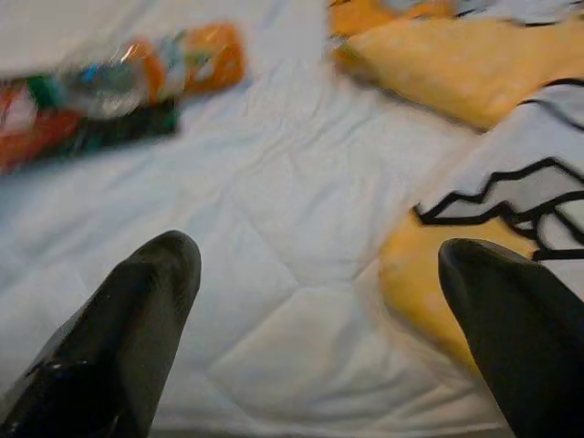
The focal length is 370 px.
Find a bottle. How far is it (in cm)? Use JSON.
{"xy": [104, 81], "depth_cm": 32.3}
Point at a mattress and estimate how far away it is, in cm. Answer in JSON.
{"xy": [288, 173], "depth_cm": 28.6}
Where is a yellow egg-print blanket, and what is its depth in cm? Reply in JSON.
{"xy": [471, 68], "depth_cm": 30.3}
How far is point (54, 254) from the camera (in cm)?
26.0
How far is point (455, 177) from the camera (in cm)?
24.0
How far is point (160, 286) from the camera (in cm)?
7.5
